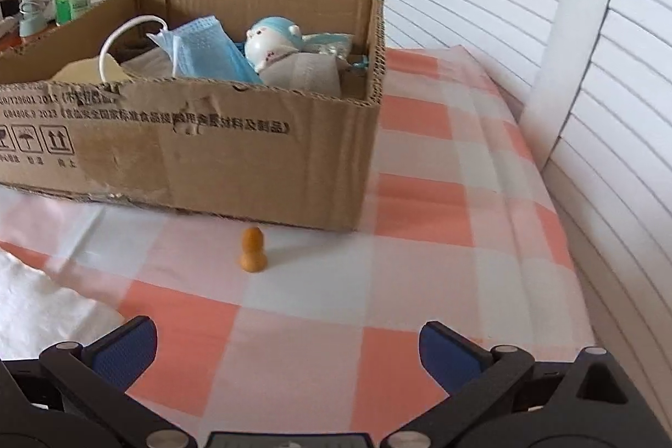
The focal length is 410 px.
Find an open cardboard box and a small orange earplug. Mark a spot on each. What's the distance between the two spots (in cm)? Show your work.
Open cardboard box: at (205, 159), depth ≈ 18.8 cm
Small orange earplug: at (253, 250), depth ≈ 18.9 cm
Gap across the image ≈ 4.8 cm
Depth gap = 18.9 − 18.8 = 0.1 cm
Distance = √(gap across the image² + depth gap²) = √(4.8² + 0.1²) = 4.8 cm
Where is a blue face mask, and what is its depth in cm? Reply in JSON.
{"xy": [207, 51], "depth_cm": 17.3}
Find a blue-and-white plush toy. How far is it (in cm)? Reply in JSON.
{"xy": [273, 43], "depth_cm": 28.8}
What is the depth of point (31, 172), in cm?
21.5
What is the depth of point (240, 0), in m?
0.353
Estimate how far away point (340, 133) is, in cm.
16.6
